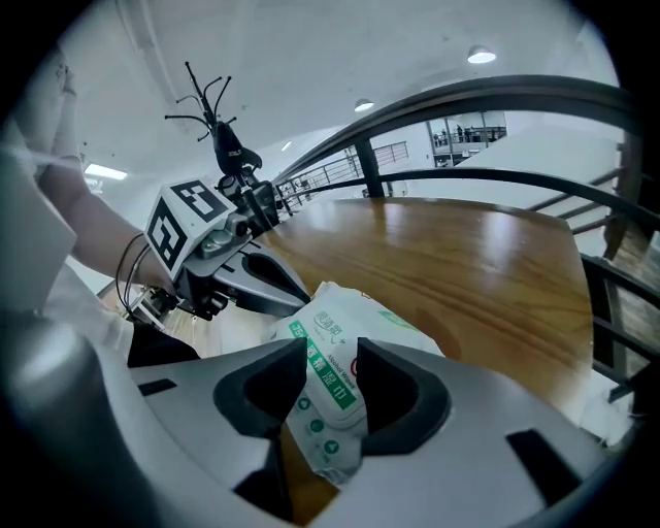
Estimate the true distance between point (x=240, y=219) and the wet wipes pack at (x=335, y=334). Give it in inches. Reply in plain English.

A straight line from point (x=240, y=219) to the wet wipes pack at (x=335, y=334) would be 6.3 inches long.

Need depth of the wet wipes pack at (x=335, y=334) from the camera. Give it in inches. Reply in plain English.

Along the camera's viewing axis, the wet wipes pack at (x=335, y=334) is 4.7 inches out.

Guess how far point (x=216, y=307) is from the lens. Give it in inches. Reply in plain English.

The distance between the lens and point (x=216, y=307) is 6.3 inches.

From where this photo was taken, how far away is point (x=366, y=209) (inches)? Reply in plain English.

The image puts point (x=366, y=209) at a depth of 18.7 inches.

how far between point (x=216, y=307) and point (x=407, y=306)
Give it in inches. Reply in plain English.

Point (x=407, y=306) lies at a distance from point (x=216, y=307) of about 9.1 inches.

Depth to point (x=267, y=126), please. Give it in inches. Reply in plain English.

The z-distance from the camera to point (x=267, y=126) is 124.3 inches.

